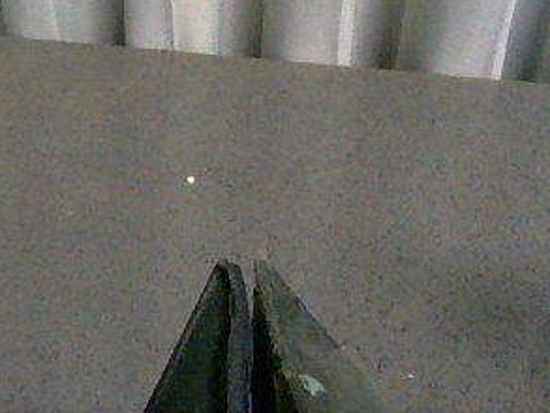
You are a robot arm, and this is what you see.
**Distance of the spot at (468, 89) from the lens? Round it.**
69 centimeters.

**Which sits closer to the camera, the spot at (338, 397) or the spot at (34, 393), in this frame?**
The spot at (338, 397).

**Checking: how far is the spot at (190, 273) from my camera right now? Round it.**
46 centimeters.

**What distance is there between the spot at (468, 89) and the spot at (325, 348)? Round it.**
64 centimeters.

